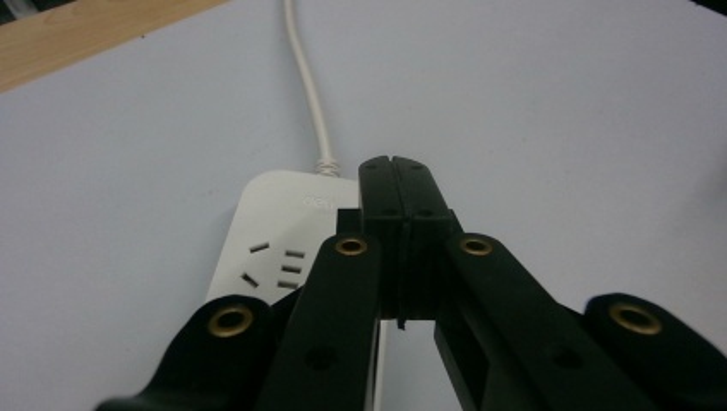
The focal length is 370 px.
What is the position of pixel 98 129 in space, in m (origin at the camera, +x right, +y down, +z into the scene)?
(-0.153, -0.044, 0.215)

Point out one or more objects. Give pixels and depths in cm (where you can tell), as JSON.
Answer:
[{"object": "cord", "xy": [307, 88]}, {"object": "strip", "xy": [266, 249], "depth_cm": 14.9}]

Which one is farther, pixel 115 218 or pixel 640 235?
pixel 640 235

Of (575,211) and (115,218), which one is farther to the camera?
(575,211)

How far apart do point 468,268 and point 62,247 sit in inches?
7.48

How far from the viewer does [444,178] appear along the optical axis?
0.213m

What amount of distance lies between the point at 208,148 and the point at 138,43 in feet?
0.390

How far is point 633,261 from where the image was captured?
0.195 meters

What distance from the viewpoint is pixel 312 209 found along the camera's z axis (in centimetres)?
16.0

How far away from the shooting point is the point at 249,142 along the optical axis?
0.214 meters

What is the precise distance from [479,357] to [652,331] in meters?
0.027

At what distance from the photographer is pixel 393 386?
15.4cm

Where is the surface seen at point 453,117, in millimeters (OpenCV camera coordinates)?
(59, -57, 240)

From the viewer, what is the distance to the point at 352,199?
0.164 meters

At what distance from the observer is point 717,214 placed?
215 millimetres

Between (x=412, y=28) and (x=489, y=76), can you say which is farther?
(x=412, y=28)

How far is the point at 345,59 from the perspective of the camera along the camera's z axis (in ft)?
0.861

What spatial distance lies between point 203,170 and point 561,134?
22.2 cm
